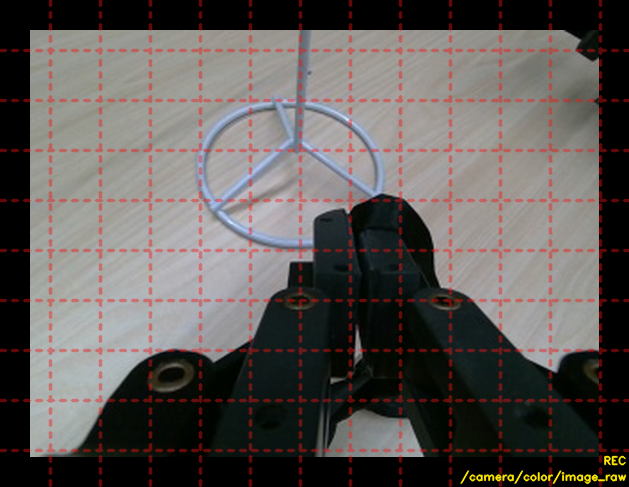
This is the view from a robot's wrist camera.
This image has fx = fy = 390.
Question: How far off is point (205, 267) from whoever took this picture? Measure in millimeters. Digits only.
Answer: 246

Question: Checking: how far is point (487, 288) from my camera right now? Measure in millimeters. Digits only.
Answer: 258

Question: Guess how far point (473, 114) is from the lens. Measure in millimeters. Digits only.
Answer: 346

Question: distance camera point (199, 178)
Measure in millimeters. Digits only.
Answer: 274

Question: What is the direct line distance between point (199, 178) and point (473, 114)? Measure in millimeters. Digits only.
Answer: 247

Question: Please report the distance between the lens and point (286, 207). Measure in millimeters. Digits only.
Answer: 275

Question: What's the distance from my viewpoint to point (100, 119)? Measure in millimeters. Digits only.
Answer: 297

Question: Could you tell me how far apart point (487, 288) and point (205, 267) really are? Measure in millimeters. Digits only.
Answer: 188

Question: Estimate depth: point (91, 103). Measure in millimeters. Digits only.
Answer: 304

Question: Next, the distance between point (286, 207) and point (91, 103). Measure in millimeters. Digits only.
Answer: 179

